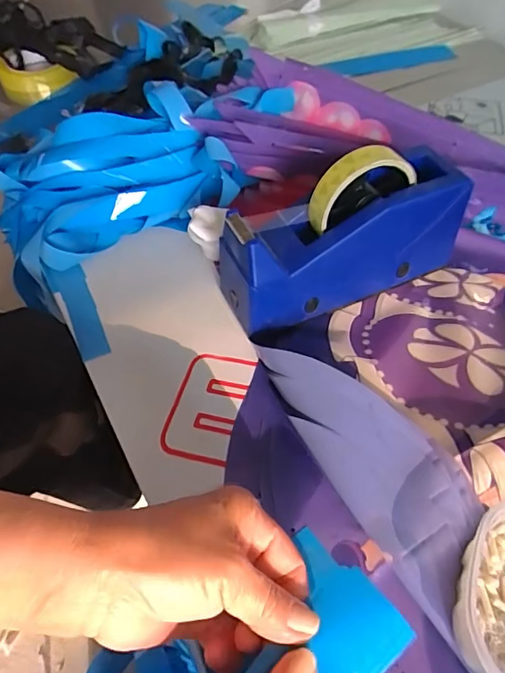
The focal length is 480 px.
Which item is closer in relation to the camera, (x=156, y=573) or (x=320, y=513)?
(x=156, y=573)

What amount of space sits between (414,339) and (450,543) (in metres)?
0.165

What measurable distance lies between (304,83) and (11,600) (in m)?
0.494

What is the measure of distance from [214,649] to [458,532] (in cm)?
16.0

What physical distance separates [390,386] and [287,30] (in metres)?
0.638

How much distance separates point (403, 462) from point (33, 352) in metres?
0.292

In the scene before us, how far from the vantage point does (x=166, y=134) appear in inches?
19.86

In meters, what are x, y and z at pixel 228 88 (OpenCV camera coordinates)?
(-0.025, -0.267, 0.516)

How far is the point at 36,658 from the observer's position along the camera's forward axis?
652 millimetres

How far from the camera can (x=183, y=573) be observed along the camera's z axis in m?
0.201

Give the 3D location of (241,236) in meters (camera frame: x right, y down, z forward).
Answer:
(-0.008, -0.073, 0.348)

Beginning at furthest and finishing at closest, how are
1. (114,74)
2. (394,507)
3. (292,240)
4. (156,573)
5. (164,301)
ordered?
(114,74) > (164,301) > (292,240) > (394,507) > (156,573)

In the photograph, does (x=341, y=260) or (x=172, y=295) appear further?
(x=172, y=295)

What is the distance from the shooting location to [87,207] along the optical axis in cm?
48.5

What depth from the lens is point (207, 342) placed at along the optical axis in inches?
16.08

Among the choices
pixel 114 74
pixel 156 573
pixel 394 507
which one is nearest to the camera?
pixel 156 573

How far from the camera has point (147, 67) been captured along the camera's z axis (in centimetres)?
66.1

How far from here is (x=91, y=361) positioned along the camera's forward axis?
0.399m

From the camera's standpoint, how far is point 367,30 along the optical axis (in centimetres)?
78.5

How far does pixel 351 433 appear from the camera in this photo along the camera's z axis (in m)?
0.320

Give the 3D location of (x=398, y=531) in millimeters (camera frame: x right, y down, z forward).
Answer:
(88, 118, 290)

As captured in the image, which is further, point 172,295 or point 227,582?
point 172,295

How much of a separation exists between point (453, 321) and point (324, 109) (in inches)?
9.86
